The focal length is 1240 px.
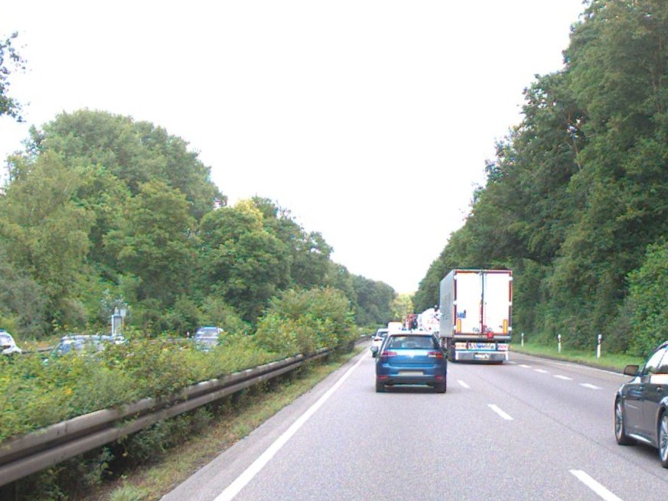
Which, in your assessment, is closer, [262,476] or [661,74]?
[262,476]

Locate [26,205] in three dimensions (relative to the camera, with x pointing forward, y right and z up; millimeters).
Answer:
(80714, -19568, 2685)

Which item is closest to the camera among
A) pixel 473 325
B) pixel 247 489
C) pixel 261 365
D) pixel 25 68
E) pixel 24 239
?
pixel 247 489

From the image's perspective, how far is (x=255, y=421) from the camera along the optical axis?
1931cm

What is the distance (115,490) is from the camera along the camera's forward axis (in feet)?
36.6

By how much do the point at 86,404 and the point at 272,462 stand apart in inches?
131

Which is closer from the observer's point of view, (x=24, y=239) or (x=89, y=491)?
(x=89, y=491)

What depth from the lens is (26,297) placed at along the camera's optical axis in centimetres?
7330

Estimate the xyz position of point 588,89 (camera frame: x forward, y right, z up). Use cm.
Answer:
(6592, 1365, 823)

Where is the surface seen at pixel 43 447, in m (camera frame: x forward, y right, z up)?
(9.41, -2.18, -1.41)

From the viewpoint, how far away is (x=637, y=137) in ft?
207

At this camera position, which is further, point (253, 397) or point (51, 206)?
point (51, 206)

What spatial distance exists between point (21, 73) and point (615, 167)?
34252 mm

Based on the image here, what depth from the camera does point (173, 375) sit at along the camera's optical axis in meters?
13.8

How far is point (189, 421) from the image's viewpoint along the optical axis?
15.5 meters

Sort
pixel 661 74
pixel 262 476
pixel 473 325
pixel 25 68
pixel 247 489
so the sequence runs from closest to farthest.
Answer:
pixel 247 489, pixel 262 476, pixel 25 68, pixel 473 325, pixel 661 74

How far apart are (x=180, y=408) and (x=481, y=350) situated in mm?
38890

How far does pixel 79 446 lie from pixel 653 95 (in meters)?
55.5

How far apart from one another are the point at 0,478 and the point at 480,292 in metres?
45.9

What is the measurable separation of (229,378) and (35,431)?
35.8 ft

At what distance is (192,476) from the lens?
41.7 feet

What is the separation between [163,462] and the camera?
13695 millimetres

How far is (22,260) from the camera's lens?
7868 cm
